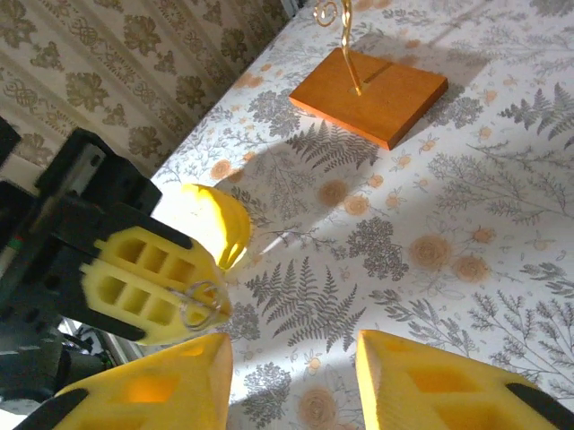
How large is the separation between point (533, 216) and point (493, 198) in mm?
40

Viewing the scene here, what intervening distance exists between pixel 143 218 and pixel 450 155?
371mm

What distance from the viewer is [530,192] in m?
0.353

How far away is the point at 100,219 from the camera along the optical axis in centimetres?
14.9

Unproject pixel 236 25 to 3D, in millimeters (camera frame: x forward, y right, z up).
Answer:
(740, -114, 403)

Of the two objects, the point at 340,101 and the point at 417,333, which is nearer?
the point at 417,333

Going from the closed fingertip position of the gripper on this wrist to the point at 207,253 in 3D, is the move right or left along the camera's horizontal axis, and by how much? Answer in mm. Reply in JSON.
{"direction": "left", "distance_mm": 39}

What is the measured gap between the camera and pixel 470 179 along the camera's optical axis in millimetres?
388

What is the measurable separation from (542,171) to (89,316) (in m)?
0.414

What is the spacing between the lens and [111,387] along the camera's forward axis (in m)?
0.064

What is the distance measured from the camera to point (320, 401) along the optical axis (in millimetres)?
342

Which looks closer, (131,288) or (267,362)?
(131,288)

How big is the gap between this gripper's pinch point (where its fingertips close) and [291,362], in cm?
30.7

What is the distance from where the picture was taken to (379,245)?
0.397 metres

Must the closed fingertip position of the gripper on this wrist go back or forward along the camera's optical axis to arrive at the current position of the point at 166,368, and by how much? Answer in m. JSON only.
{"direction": "back", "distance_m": 0.023}

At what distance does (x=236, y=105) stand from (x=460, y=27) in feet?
1.278

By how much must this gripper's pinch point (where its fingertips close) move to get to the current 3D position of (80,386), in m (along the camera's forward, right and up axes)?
(-0.028, -0.041, 0.003)

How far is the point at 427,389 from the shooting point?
0.235ft

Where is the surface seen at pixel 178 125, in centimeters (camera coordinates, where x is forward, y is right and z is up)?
(74.4, -23.8, 18.9)

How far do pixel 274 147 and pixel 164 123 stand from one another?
0.985ft

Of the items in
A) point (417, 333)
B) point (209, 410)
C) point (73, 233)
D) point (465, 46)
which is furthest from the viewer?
point (465, 46)

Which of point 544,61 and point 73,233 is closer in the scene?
point 73,233

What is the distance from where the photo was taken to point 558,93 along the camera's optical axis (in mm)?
393

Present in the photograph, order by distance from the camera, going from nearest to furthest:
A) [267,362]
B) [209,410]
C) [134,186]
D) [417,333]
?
[209,410], [134,186], [417,333], [267,362]

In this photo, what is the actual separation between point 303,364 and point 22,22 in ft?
2.041

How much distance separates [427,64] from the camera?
501 millimetres

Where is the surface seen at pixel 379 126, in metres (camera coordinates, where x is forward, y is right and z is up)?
(0.460, 0.119, 0.116)
